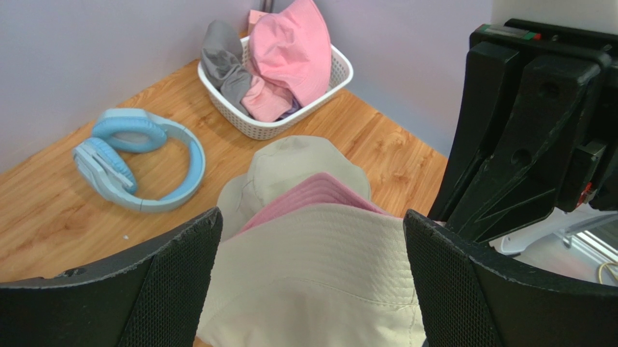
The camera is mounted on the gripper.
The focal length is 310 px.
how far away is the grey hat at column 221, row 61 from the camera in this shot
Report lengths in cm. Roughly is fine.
67 cm.
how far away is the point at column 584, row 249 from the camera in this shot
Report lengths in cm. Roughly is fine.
81 cm.
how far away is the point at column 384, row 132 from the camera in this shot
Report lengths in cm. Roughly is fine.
84 cm.
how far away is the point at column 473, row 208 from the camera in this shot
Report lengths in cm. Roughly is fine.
16 cm.
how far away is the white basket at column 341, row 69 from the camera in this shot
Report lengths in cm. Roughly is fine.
82 cm.
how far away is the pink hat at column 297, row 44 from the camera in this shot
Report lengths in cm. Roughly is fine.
75 cm.
